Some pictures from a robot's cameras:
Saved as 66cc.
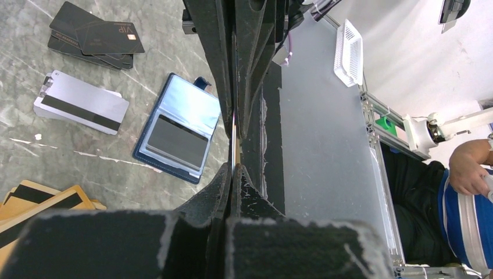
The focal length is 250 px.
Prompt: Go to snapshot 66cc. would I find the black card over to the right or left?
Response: left

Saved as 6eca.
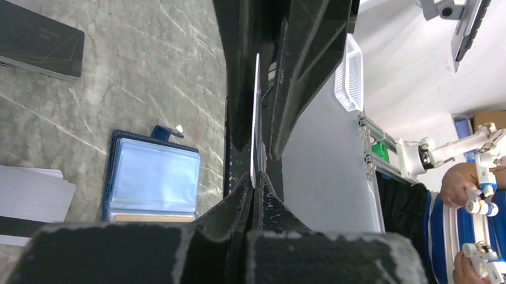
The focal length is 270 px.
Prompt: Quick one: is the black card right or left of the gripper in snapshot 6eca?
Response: left

